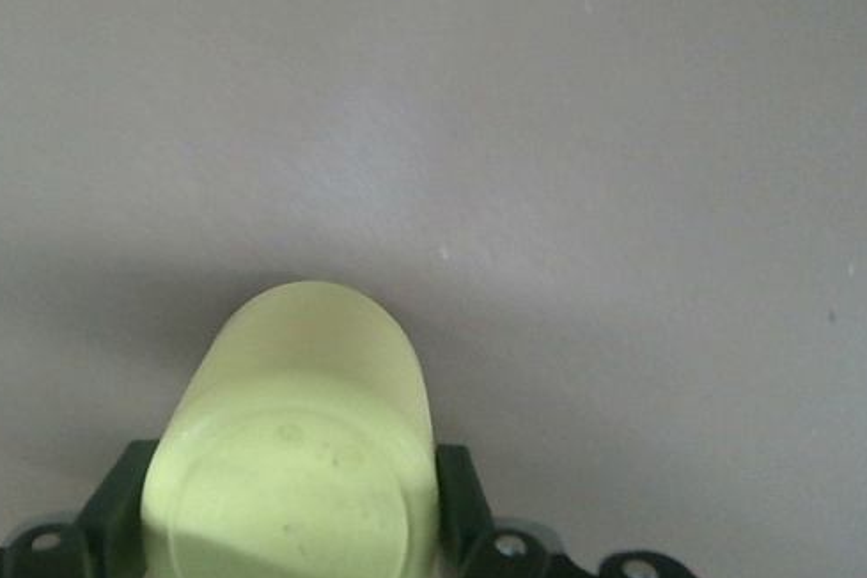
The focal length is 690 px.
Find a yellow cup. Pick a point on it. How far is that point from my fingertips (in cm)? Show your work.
Where the fingertips would meet: at (303, 479), depth ≈ 16.4 cm
Yellow cup: at (291, 493), depth ≈ 12.4 cm
Ahead = object depth − fingertip depth = 12.4 − 16.4 = -4.0 cm
Right of the fingertips ≈ 0.0 cm
Down from the fingertips ≈ -1.2 cm
Straight-line distance = √(ahead² + right² + down²) = √((-4.0)² + 0.0² + (-1.2)²) = 4.2 cm
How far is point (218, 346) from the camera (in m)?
0.171
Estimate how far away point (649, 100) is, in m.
0.222
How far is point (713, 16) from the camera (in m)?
0.223
